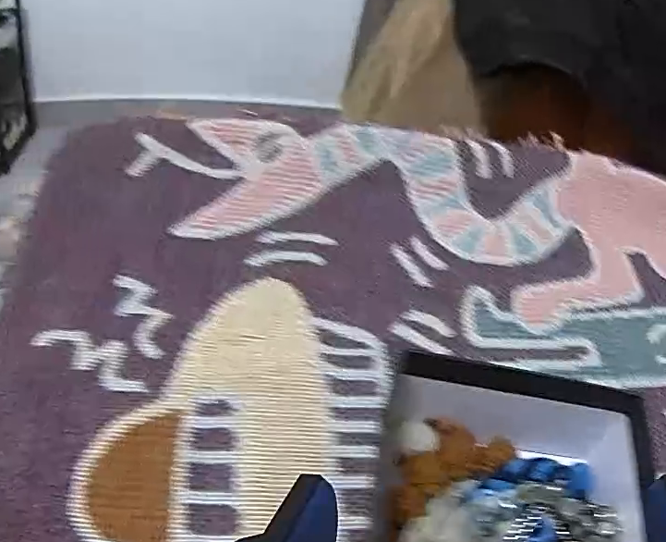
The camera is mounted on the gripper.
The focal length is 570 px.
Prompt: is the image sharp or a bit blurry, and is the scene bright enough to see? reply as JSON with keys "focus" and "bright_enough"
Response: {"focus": "a bit blurry", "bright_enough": true}

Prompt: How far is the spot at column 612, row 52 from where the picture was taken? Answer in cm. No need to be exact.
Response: 52 cm.

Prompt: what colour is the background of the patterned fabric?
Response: muted purple

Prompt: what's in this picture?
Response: A purple textile with cartoonish designs, including a pink and teal snake-like creature, lies under a dark-rimmed open box holding orange, blue and grey items, with dark gripper tips at the bottom edge.

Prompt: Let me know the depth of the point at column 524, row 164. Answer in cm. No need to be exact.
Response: The point at column 524, row 164 sits about 38 cm away.

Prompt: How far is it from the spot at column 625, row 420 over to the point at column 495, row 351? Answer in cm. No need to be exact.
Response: Just about 9 cm.

